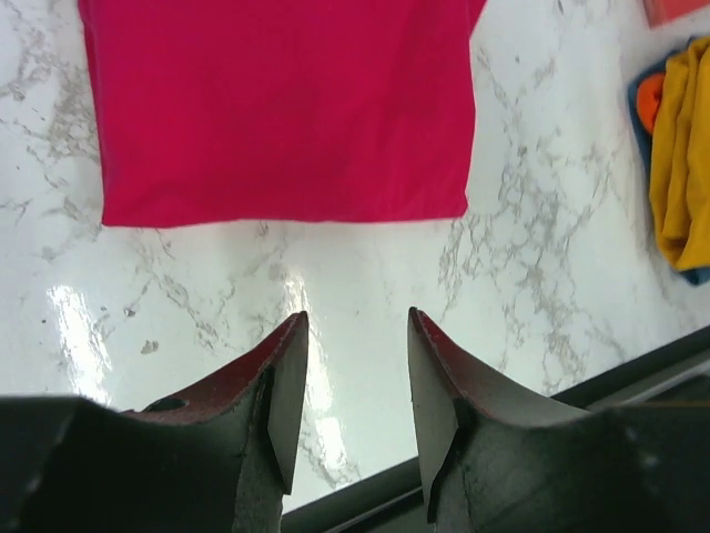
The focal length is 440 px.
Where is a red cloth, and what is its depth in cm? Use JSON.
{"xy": [296, 110], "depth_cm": 29.8}
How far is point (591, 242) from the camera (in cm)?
42.5
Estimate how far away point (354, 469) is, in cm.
32.6
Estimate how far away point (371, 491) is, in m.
0.333
